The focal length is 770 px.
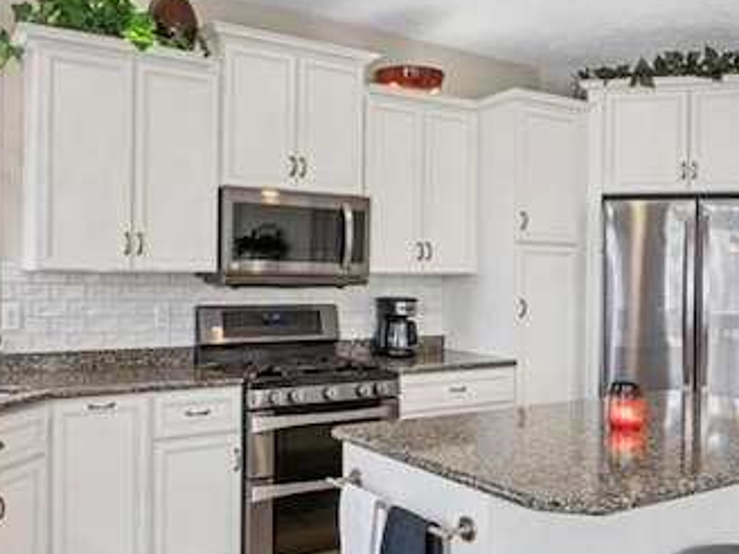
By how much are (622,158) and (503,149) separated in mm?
733

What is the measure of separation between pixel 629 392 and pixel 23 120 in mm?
2645

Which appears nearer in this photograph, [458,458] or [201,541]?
[458,458]

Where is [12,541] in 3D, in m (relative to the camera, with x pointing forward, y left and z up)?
(2.67, 1.25, -0.93)

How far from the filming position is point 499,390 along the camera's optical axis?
13.2 ft

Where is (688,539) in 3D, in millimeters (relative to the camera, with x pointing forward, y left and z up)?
(2009, -842, -694)

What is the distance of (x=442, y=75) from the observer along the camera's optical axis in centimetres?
429

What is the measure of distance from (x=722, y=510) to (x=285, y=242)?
2239mm

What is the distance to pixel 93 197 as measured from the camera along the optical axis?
10.6 ft

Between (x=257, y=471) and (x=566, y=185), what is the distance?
7.80ft

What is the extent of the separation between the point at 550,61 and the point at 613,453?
3.58m

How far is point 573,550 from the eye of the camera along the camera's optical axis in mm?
1785

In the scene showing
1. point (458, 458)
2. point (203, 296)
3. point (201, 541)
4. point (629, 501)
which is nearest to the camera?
point (629, 501)

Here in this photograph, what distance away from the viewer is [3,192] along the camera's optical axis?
10.7ft

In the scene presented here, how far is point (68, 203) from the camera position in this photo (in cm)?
316

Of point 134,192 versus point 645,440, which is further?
point 134,192

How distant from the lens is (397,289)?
14.4 feet

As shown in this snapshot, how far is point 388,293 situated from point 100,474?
6.36 feet

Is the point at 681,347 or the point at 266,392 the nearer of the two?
the point at 266,392

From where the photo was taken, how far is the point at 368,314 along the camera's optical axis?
430 cm

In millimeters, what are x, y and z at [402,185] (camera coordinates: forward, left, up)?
(4109, -176, 485)

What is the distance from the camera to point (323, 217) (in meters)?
3.76

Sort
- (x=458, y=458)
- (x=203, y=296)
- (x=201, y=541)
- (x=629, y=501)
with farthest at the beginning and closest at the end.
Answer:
(x=203, y=296)
(x=201, y=541)
(x=458, y=458)
(x=629, y=501)
